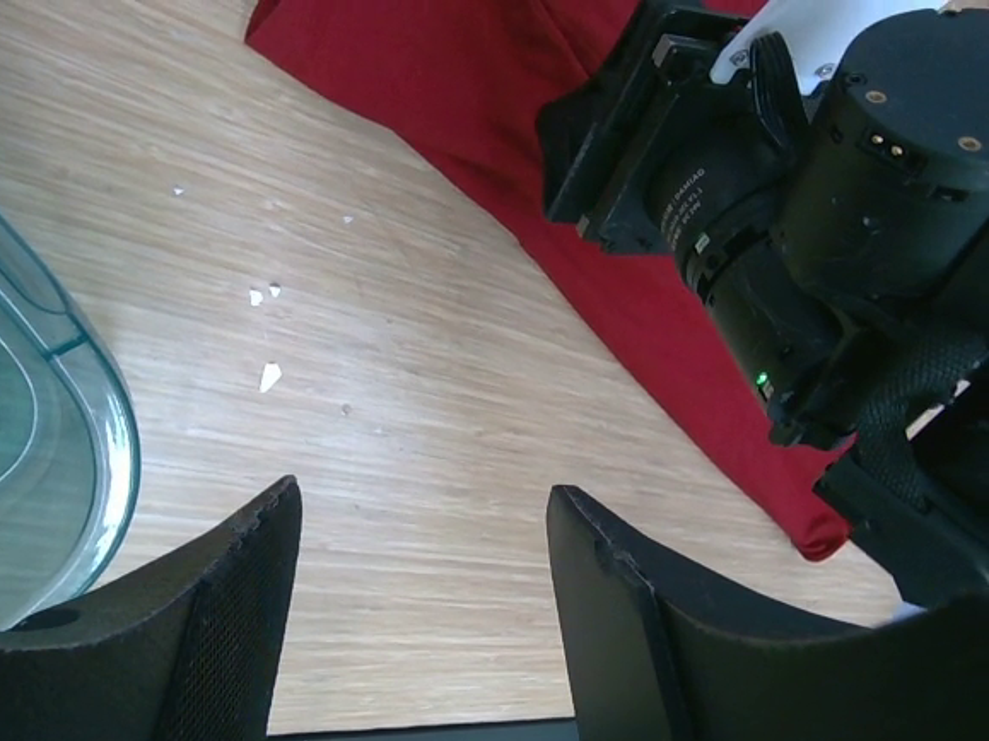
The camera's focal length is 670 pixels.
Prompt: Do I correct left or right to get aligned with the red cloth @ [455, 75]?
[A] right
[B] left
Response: [A] right

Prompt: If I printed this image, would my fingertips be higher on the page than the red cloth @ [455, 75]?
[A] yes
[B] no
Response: [B] no

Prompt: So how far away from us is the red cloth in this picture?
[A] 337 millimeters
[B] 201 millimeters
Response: [A] 337 millimeters

